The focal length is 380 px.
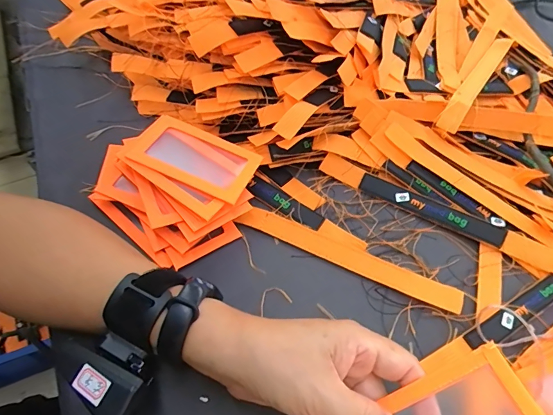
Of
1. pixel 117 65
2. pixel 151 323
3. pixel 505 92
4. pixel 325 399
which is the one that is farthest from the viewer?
pixel 505 92

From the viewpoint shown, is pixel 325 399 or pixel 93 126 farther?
pixel 93 126

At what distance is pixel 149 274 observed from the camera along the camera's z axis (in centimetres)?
25.3

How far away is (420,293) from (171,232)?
0.218 meters

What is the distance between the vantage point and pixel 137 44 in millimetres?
409

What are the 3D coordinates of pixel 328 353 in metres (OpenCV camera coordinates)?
(0.031, 0.087, 0.226)

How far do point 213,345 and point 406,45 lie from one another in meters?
0.394

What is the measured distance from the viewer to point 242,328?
0.233 m

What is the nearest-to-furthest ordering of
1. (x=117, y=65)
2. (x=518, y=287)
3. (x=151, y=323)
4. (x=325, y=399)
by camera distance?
(x=325, y=399) → (x=151, y=323) → (x=518, y=287) → (x=117, y=65)

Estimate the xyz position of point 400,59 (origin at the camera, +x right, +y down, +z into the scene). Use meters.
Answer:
(0.134, -0.161, 0.410)

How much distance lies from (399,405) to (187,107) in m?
0.321

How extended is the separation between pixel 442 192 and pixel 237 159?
0.654 ft

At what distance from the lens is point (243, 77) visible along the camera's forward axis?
36.0 cm

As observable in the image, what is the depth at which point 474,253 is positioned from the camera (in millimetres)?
347

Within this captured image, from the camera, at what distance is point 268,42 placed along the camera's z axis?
358mm

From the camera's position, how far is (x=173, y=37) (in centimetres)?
37.5

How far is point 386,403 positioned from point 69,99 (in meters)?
0.411

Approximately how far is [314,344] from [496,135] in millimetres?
304

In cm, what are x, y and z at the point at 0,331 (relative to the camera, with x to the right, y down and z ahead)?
(-68.8, 30.9, 94.4)

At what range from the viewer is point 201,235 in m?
0.313

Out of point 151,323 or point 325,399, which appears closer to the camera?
point 325,399

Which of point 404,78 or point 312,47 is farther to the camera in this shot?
point 404,78

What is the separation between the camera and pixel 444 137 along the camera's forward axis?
37.8 cm
